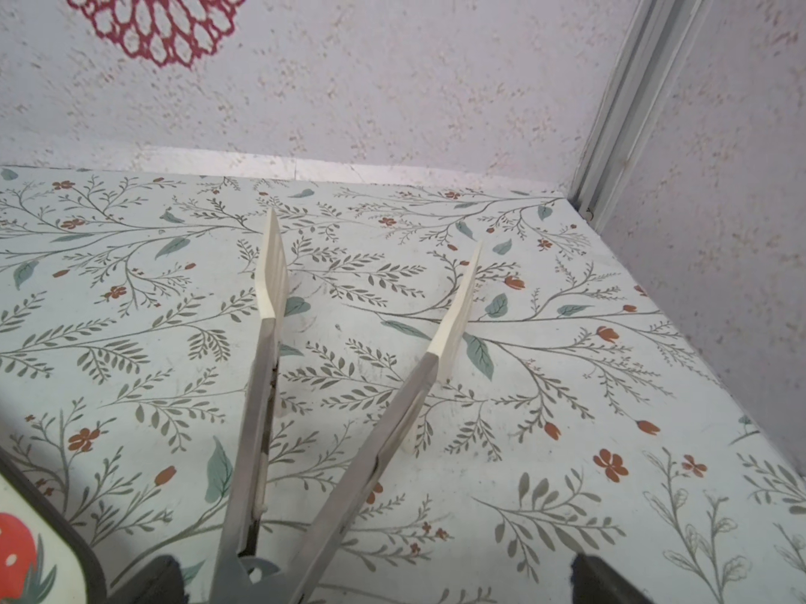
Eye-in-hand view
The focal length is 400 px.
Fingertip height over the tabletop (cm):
7.3
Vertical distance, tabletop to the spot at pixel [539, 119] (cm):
5.6
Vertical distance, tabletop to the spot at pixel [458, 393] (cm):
0.0
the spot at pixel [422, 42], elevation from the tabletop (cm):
11.0
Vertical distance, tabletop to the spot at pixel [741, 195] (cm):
6.2
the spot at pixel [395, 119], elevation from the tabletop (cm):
4.6
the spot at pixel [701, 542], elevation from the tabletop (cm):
0.0
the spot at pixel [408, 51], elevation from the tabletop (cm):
10.3
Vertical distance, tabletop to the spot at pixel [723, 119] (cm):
9.8
